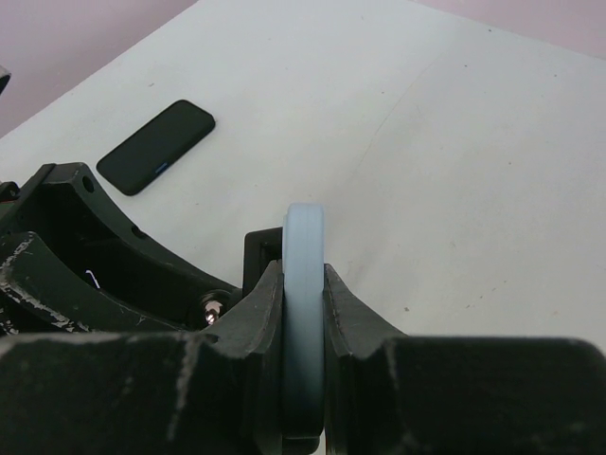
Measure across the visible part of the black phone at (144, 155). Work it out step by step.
True span ~ 15.3 cm
Endpoints: (110, 183), (201, 109)
Span in pixels = sqrt((201 - 110)**2 + (183 - 109)**2) = 117 px
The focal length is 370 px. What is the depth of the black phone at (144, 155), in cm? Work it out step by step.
Depth = focal length * true span / span in pixels = 370 * 15.3 / 117 = 48.4 cm
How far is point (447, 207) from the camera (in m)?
0.400
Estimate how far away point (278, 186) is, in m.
0.434
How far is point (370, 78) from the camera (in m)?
0.516
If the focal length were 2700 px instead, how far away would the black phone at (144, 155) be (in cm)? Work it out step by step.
Depth = focal length * true span / span in pixels = 2700 * 15.3 / 117 = 353.1 cm
